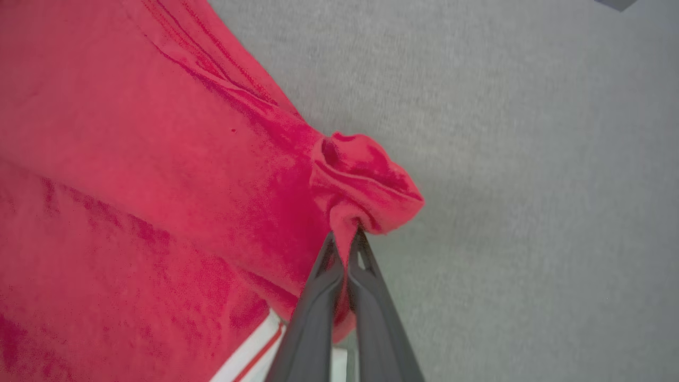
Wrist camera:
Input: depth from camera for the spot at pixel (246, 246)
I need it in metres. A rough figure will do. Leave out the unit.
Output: 0.17
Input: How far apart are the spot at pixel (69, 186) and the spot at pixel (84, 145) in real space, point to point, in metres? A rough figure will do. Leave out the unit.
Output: 0.03
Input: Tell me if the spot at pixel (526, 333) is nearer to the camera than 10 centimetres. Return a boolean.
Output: false
